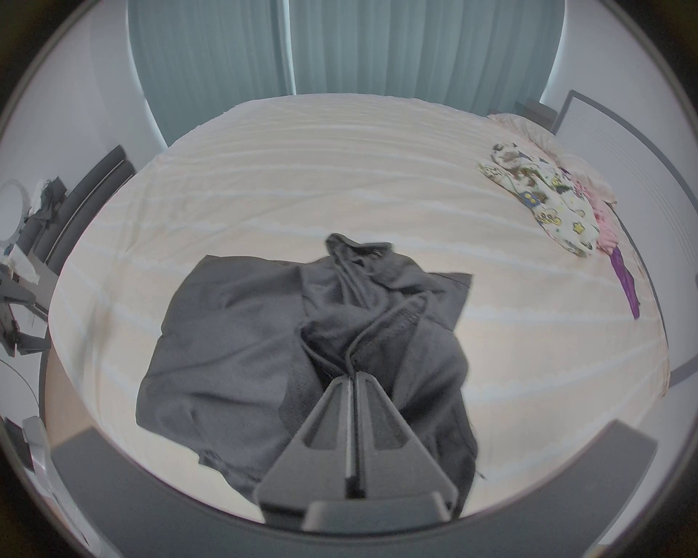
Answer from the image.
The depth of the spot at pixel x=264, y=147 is 0.350 m.
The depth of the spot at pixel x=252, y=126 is 0.458 m.
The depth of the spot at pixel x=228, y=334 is 0.129 m.
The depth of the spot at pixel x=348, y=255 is 0.168 m.
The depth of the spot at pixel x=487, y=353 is 0.146 m.
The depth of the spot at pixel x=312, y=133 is 0.382 m.
